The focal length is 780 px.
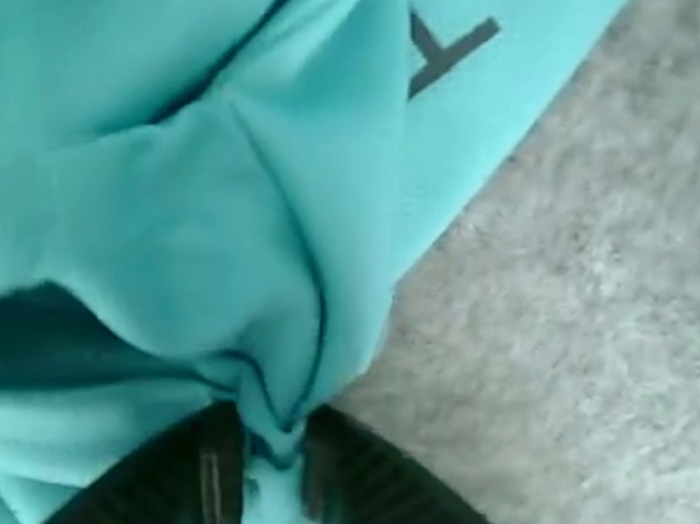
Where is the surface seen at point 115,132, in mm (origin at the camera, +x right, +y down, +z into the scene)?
(-34, -19, 112)

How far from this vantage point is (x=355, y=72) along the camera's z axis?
11.2 centimetres

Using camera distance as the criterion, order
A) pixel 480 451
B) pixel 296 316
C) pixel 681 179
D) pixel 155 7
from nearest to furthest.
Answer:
pixel 155 7
pixel 296 316
pixel 681 179
pixel 480 451

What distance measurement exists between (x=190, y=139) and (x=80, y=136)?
16 millimetres

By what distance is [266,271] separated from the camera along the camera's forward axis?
0.402 ft

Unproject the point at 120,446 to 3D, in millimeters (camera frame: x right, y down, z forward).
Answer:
(-39, 32, 130)

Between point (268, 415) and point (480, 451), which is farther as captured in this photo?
point (480, 451)

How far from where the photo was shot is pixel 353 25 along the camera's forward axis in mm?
110

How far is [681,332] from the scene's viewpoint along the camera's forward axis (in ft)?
0.550

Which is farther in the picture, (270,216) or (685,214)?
(685,214)

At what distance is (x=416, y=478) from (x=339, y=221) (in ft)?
0.129

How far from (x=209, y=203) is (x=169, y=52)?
0.073ft

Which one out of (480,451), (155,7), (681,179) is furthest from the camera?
(480,451)

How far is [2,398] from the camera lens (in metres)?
0.122

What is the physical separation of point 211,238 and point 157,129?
1.8cm

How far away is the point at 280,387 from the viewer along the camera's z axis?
132mm

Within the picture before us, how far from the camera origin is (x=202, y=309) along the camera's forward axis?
122 millimetres

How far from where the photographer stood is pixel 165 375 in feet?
0.422

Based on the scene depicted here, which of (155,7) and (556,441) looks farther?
(556,441)

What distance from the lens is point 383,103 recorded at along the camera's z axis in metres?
0.114

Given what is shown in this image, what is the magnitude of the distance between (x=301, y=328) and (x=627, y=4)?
73 millimetres

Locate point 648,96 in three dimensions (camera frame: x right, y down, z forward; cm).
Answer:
(5.0, -2.8, 13.9)

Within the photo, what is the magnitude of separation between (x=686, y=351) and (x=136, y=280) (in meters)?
0.117
